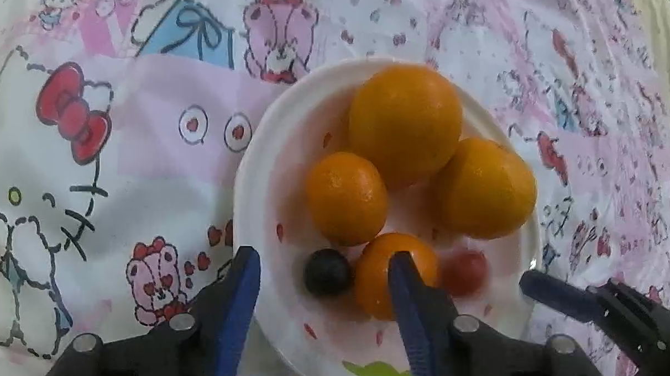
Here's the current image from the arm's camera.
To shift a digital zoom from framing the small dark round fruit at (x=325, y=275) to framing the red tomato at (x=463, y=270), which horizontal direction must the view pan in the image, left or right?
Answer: Right.
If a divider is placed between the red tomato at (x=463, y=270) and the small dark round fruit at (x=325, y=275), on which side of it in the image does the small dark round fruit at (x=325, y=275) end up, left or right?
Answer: Left.
